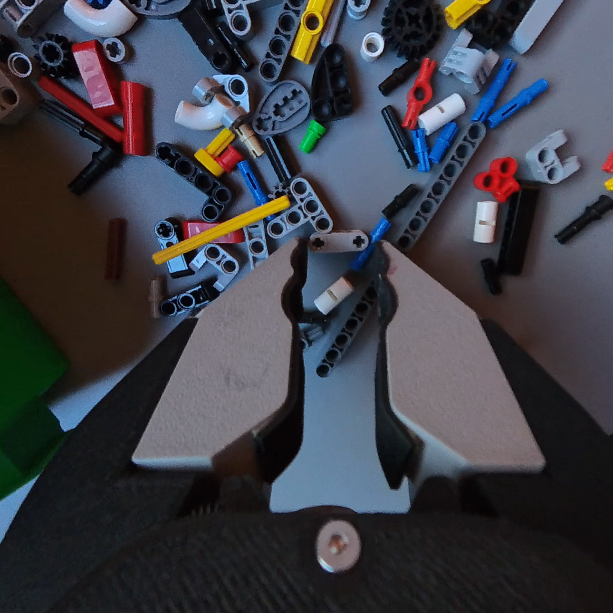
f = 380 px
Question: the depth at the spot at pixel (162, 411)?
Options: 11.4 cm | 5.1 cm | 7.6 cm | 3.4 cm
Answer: 7.6 cm

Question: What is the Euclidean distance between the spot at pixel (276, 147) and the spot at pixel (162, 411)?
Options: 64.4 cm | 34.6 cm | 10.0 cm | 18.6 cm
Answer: 10.0 cm

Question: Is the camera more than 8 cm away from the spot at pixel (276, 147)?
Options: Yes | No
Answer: Yes

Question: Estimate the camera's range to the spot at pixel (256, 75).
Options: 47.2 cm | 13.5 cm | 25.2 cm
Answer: 13.5 cm

